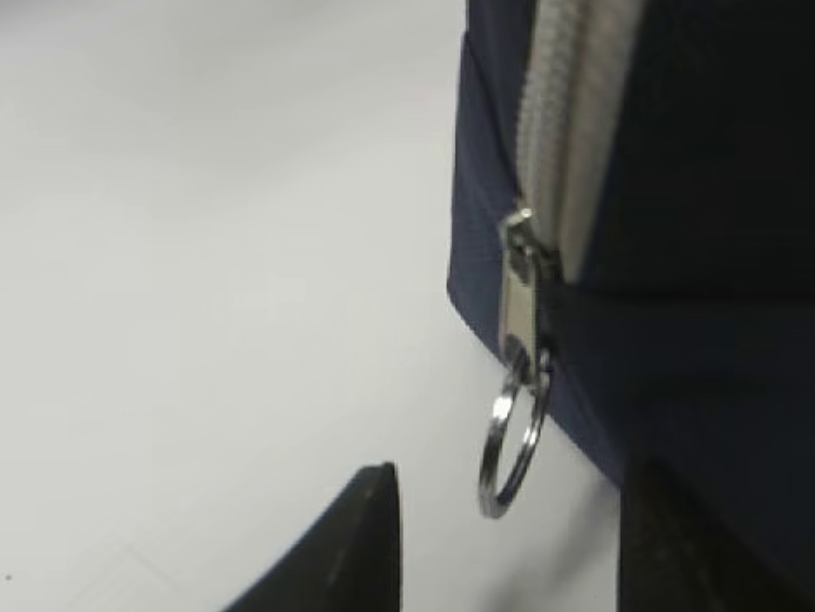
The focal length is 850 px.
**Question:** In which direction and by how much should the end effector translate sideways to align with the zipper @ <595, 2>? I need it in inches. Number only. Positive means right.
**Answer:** 0.3

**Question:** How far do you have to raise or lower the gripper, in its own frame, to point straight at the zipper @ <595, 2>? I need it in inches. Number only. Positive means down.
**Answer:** -2.7

